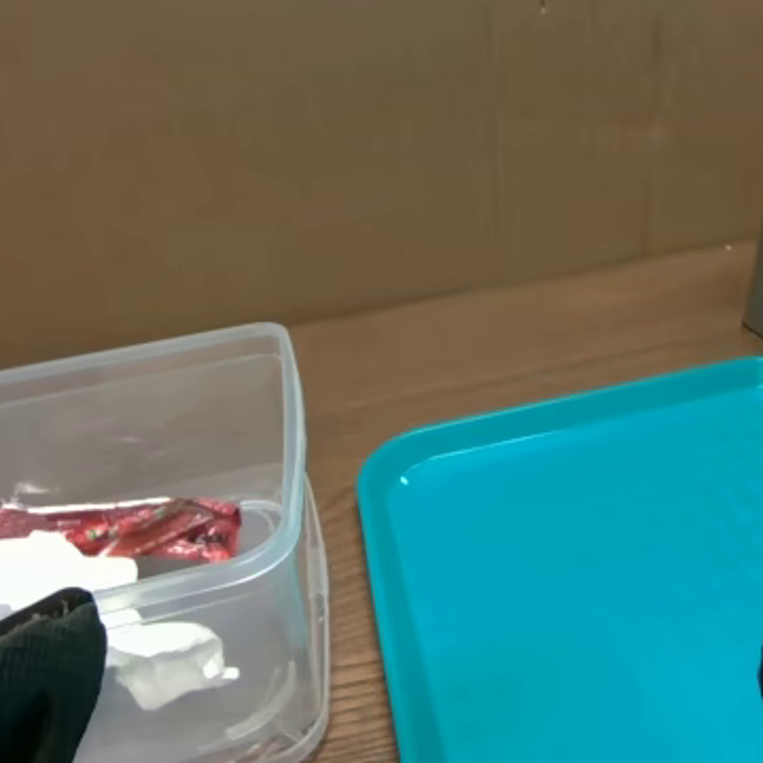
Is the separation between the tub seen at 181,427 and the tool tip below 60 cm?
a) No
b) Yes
b)
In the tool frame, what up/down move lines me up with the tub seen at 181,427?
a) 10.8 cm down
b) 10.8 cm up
a)
